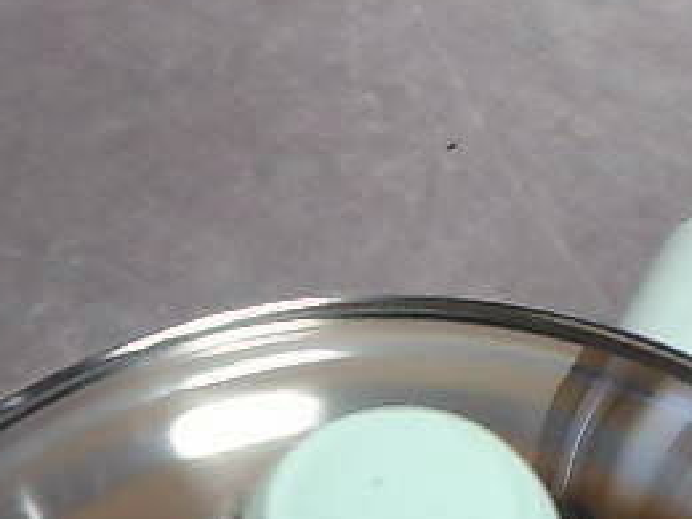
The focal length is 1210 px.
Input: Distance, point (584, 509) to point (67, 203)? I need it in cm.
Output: 32.9 cm.
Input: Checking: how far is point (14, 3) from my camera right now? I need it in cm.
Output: 58.9 cm.
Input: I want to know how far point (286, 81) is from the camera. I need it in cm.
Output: 53.3 cm.
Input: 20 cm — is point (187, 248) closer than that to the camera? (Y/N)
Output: N.
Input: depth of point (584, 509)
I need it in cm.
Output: 16.9 cm.
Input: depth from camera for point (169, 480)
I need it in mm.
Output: 170 mm.
